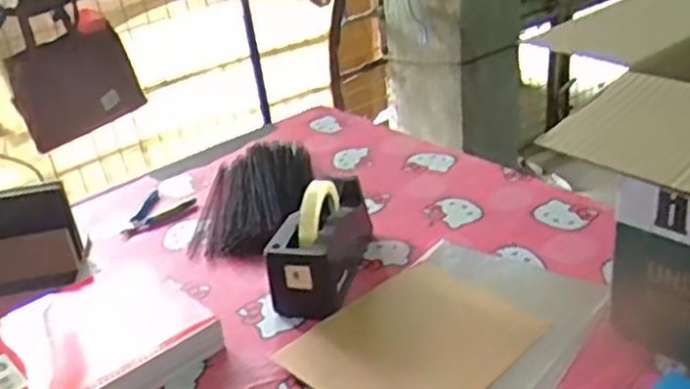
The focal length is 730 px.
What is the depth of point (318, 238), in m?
0.857
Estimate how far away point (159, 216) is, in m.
1.114
